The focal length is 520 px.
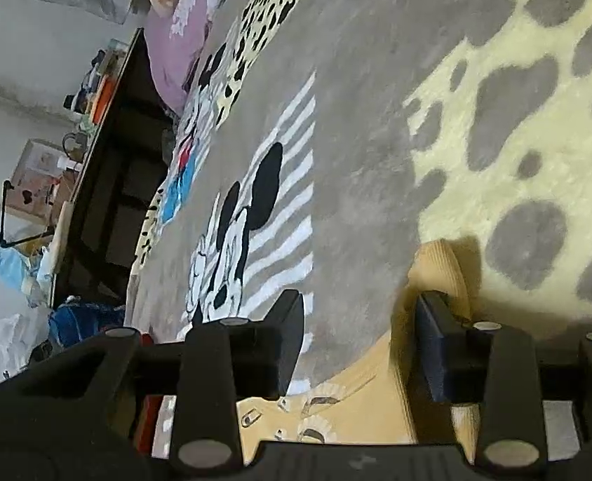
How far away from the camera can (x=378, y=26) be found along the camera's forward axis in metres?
0.268

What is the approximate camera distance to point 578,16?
5.25 inches

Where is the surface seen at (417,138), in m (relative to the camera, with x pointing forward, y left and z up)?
(0.204, -0.049, 0.041)

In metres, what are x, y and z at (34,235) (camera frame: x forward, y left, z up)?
(1.727, 0.946, -0.004)

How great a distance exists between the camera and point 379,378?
0.171 metres

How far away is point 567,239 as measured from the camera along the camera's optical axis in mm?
123

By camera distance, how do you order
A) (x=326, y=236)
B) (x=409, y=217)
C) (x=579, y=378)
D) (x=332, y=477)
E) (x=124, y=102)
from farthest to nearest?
(x=124, y=102)
(x=326, y=236)
(x=409, y=217)
(x=579, y=378)
(x=332, y=477)

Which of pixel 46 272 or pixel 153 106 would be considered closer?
pixel 46 272

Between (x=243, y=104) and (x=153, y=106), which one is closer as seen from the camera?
(x=243, y=104)

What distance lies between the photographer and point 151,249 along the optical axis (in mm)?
883

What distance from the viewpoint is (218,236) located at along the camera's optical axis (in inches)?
18.51

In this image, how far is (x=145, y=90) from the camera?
1922mm

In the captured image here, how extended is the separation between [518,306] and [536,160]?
4.3 cm

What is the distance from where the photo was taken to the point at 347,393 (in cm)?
18.8

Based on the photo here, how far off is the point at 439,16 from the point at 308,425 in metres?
0.184

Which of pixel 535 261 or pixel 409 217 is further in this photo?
pixel 409 217

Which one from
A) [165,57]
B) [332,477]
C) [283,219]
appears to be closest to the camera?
[332,477]

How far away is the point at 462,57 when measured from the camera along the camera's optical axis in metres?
0.188

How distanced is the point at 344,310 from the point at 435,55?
115 millimetres

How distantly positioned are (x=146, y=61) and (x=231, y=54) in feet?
3.995

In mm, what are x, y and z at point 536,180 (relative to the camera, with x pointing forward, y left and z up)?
(139, -69, 16)

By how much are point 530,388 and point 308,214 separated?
0.692ft

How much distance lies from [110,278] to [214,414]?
5.024 feet
